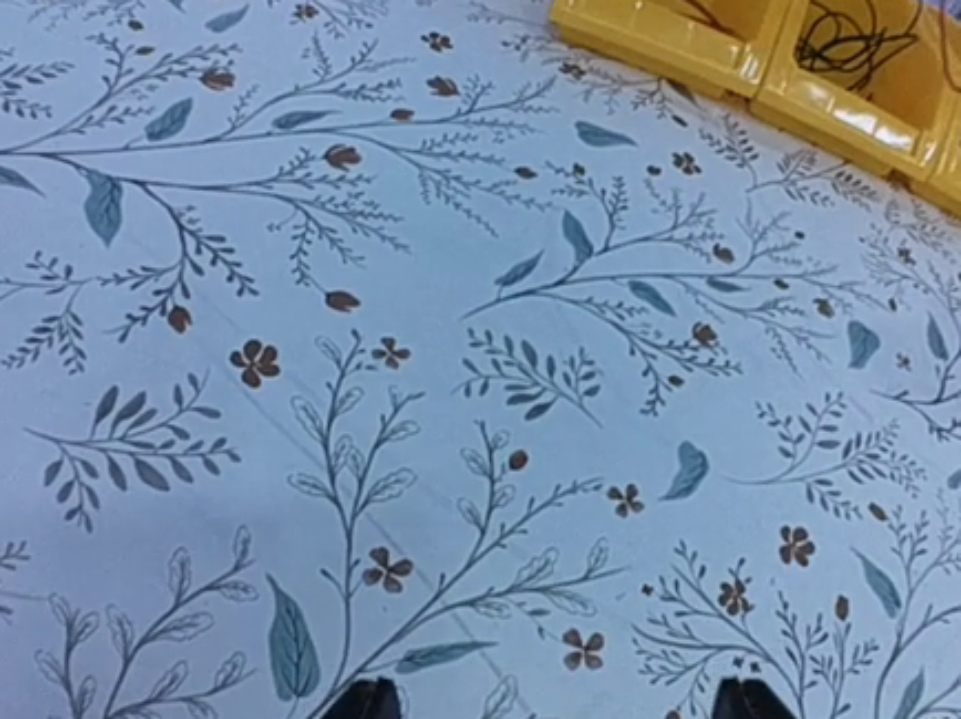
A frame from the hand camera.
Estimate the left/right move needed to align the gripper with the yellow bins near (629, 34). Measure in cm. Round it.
right 4 centimetres
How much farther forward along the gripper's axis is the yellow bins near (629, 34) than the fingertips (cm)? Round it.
34 centimetres
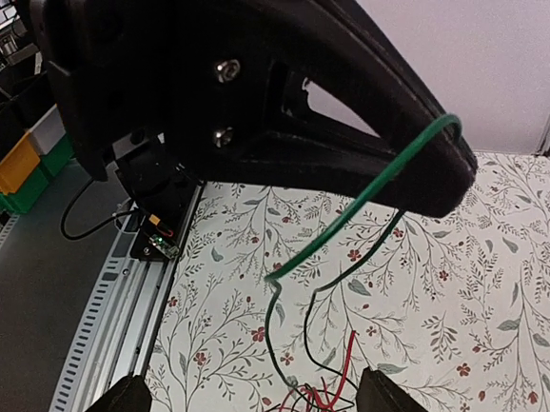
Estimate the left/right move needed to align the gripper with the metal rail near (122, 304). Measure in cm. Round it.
left 18 centimetres
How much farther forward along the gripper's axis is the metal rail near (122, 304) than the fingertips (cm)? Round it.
28 centimetres
